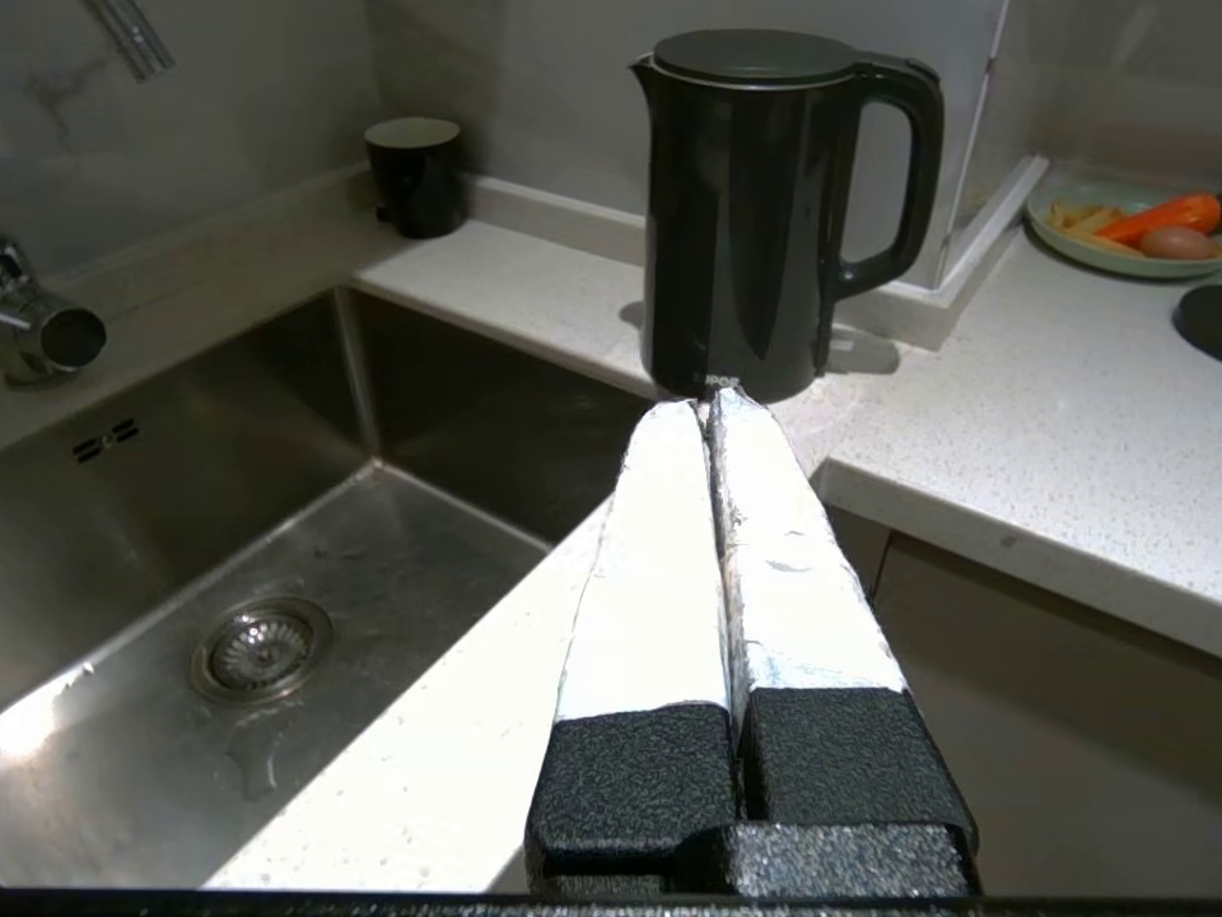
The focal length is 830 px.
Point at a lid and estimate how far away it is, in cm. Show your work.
Position in the image: (726, 55)
Opposite edges: (654, 52), (854, 61)
Size in pixels = √((854 − 654)² + (61 − 52)²) = 200 px
True size ≈ 12.1 cm
Depth = focal length × true size / size in pixels = 830 × 12.1 / 200 = 50.2 cm
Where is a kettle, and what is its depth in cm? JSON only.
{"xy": [760, 93], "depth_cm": 47.0}
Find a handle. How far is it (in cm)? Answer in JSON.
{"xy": [896, 80], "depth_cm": 49.1}
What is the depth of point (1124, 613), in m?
0.50
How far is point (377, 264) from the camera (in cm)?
76.0
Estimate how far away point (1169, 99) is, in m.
0.83
